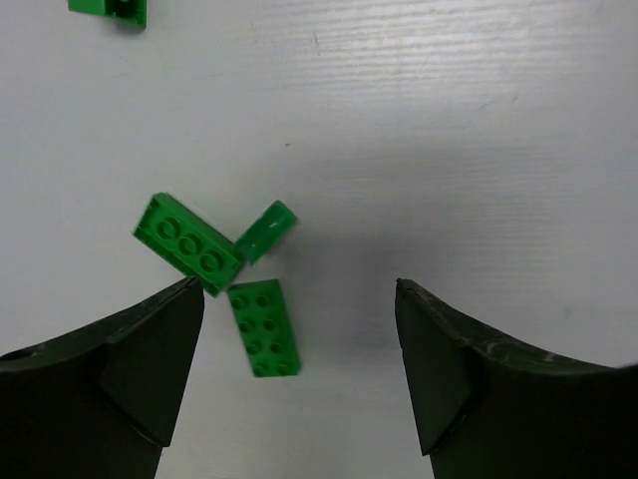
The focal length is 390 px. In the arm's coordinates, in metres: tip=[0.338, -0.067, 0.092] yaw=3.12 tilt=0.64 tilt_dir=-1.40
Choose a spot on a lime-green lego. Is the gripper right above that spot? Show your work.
Lime-green lego: at (277, 219)
Where the gripper would land: (323, 238)
Offset right in the image ≈ -0.024 m
Offset up in the image ≈ 0.012 m
Image right, in the arm's axes = (cos(yaw), sin(yaw)) = (cos(3.12), sin(3.12)) = (-1.000, 0.022)
Image up, in the arm's axes = (-sin(yaw), cos(yaw)) = (-0.022, -1.000)
Move = offset right × image right + offset up × image up = -0.024 × (-1.000, 0.022) + 0.012 × (-0.022, -1.000) = (0.024, -0.013) m
Target = tip + move = (0.338, -0.067) + (0.024, -0.013) = (0.362, -0.080) m
Distance to move = √(0.024² + (-0.013)²) = 0.027 m
Lined up (within 0.02 m)? 0.027 ≥ 0.02, so no
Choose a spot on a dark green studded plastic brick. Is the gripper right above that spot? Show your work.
Dark green studded plastic brick: at (257, 304)
Where the gripper would land: (323, 238)
Offset right in the image ≈ -0.039 m
Offset up in the image ≈ -0.041 m
Image right, in the arm's axes = (cos(yaw), sin(yaw)) = (cos(3.12), sin(3.12)) = (-1.000, 0.022)
Image up, in the arm's axes = (-sin(yaw), cos(yaw)) = (-0.022, -1.000)
Move = offset right × image right + offset up × image up = -0.039 × (-1.000, 0.022) + (-0.041) × (-0.022, -1.000) = (0.040, 0.040) m
Target = tip + move = (0.338, -0.067) + (0.040, 0.040) = (0.378, -0.027) m
Distance to move = √(0.040² + 0.040²) = 0.057 m
Lined up (within 0.02 m)? 0.057 ≥ 0.02, so no
